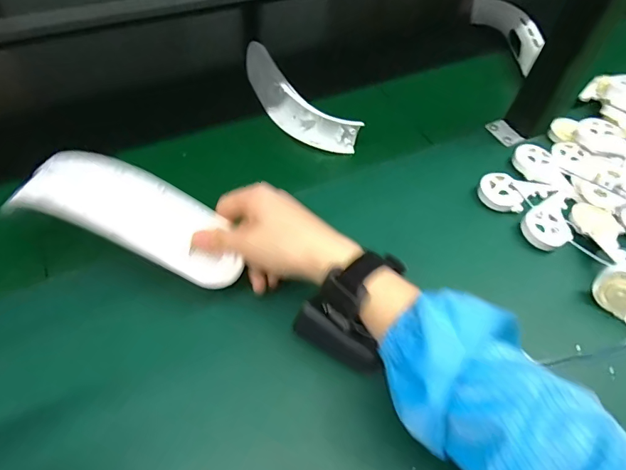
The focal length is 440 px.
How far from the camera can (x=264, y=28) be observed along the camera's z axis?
137.1cm

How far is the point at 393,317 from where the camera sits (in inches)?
11.35

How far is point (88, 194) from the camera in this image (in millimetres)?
359

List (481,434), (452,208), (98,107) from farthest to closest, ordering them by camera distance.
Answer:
(98,107)
(452,208)
(481,434)

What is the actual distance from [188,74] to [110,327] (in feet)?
3.201

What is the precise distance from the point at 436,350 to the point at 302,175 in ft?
0.962

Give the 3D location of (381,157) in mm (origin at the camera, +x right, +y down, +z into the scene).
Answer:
(81, -91, 519)

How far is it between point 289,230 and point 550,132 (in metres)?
0.395

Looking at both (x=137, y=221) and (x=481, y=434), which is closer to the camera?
(x=481, y=434)

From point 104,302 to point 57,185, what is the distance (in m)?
0.104

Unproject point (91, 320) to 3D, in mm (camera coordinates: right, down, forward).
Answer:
(-185, 72, 372)

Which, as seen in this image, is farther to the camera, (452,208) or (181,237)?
(452,208)

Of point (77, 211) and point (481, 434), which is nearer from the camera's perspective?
point (481, 434)

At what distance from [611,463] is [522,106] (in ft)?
1.424

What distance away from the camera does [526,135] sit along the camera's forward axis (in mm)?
542

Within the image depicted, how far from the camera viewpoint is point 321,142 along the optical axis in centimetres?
51.5

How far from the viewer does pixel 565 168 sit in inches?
19.36

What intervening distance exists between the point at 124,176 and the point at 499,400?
319 mm

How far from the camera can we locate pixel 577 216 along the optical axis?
1.500 ft

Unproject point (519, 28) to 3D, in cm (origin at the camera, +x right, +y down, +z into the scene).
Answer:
(30.3, -30.3, 63.7)

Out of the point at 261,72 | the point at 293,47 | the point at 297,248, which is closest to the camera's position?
the point at 297,248

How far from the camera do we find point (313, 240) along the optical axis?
12.92 inches

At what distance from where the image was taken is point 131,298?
1.226ft
